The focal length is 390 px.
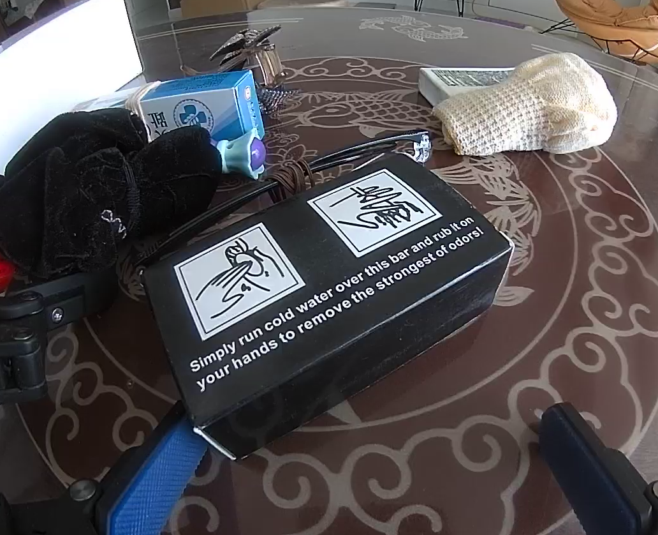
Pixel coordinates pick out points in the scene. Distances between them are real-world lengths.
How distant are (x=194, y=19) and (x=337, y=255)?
0.556 m

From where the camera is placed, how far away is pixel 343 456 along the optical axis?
0.102m

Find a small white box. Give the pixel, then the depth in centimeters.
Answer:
(460, 82), 21.0 centimeters

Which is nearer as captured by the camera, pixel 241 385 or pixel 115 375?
pixel 241 385

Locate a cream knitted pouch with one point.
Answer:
(530, 112)

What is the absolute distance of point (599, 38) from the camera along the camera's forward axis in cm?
119.7

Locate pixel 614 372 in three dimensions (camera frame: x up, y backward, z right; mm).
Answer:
(-35, -106, 98)

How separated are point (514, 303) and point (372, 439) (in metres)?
0.070

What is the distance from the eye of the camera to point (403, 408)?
0.358ft

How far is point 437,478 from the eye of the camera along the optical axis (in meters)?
0.095

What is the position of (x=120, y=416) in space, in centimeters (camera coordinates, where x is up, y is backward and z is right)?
(-4.9, -11.4, -7.3)

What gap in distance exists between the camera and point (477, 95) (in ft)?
0.571

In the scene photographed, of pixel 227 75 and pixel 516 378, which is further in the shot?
pixel 227 75

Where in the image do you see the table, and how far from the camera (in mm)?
(588,301), 125 mm

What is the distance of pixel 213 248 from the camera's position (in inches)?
4.58

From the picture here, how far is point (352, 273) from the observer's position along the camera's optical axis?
104 millimetres

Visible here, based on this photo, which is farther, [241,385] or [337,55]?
[337,55]

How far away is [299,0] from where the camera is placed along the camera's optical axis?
90.19 inches

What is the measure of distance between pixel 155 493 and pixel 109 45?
0.404 m

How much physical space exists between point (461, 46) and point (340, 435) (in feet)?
1.100

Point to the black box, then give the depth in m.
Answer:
(327, 287), 0.102 m
